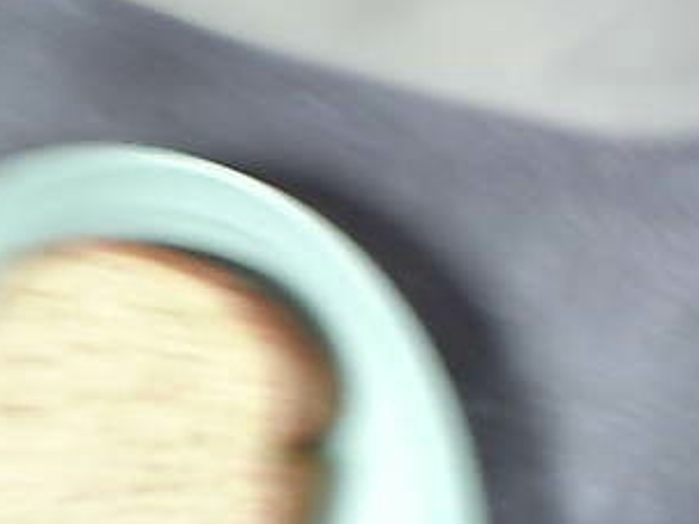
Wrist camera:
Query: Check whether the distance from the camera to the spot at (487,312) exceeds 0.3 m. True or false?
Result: false
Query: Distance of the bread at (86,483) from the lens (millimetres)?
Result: The depth is 232 mm.
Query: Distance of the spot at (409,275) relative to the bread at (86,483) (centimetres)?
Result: Around 9.0 cm, point to point.
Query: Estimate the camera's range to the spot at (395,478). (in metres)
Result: 0.230 m, roughly.
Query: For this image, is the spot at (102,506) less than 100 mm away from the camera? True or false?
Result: false
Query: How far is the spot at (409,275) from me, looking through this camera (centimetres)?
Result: Somewhere near 24.8 cm.
